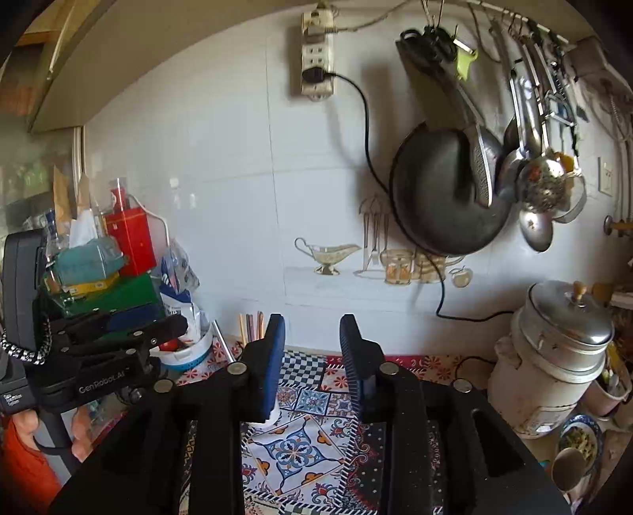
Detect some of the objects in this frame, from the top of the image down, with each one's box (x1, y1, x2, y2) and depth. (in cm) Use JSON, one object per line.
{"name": "black frying pan", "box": [389, 123, 512, 256], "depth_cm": 31.0}
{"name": "red box", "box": [104, 207, 156, 276], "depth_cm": 53.8}

